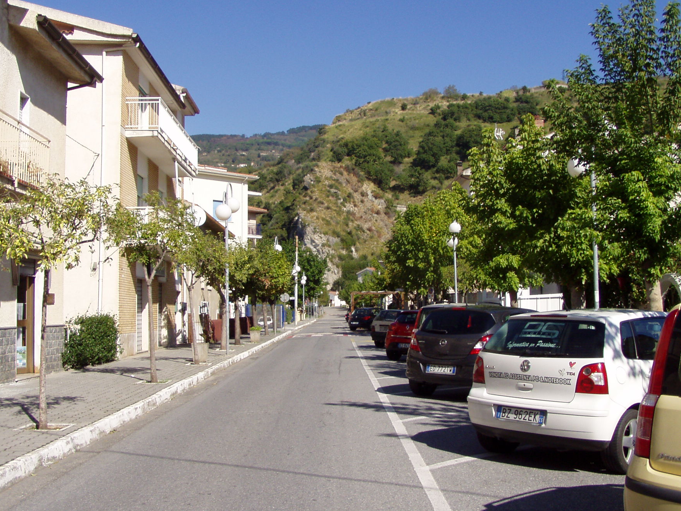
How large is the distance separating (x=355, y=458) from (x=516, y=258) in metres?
11.7

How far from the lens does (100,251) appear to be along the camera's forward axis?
19.8 m

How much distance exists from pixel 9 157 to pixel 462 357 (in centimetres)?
899

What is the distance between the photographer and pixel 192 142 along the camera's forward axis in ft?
90.3

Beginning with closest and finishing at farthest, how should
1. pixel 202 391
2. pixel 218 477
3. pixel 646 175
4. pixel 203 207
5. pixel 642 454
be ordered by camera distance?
pixel 642 454 < pixel 218 477 < pixel 646 175 < pixel 202 391 < pixel 203 207

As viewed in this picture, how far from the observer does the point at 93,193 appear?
8.99 meters

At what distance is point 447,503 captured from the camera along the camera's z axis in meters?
5.43

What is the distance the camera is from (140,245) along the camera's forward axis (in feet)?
47.2

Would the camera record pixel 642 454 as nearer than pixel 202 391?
Yes

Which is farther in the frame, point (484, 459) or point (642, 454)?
point (484, 459)

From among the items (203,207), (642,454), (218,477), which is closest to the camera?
(642,454)

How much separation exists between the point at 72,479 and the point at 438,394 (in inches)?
299

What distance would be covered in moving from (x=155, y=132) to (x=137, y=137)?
0.66m

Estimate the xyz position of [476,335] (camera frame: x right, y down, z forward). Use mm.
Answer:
(2310, 1371, 10993)

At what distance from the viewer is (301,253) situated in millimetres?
73606

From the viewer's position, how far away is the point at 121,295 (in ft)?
67.3

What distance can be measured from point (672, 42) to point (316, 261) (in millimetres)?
66650

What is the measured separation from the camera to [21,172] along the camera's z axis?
12.3 m

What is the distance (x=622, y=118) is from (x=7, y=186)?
384 inches

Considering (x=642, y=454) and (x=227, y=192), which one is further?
(x=227, y=192)

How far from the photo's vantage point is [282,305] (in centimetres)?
5372

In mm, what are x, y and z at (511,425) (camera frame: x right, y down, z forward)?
(1781, 1780, 6740)

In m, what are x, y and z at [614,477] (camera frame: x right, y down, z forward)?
(2.71, 2.20, 6.39)
